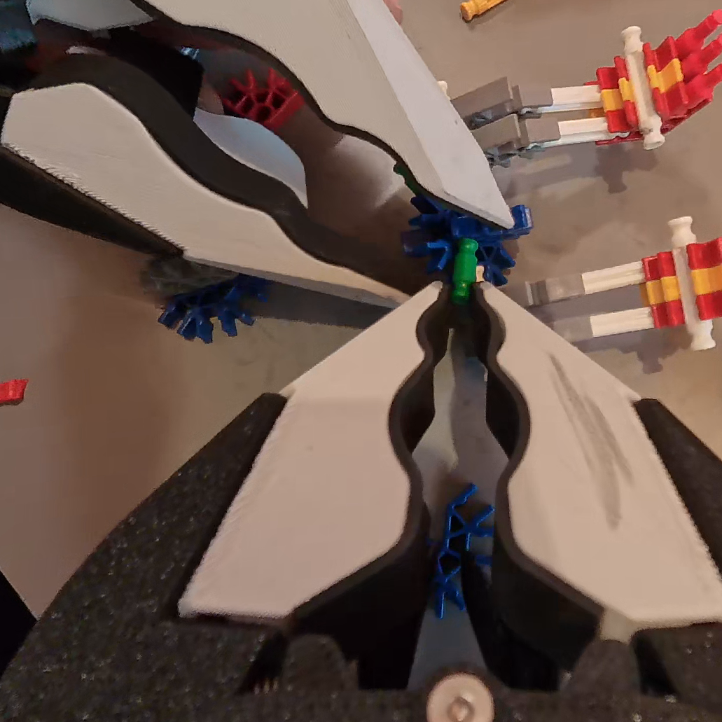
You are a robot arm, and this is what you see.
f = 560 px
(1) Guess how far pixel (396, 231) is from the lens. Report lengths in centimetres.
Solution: About 18.6 centimeters
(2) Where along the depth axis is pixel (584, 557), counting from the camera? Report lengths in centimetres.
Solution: About 6.6 centimeters
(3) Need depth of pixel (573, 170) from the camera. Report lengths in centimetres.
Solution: About 17.7 centimeters
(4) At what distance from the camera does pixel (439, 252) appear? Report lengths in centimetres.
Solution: About 15.1 centimeters
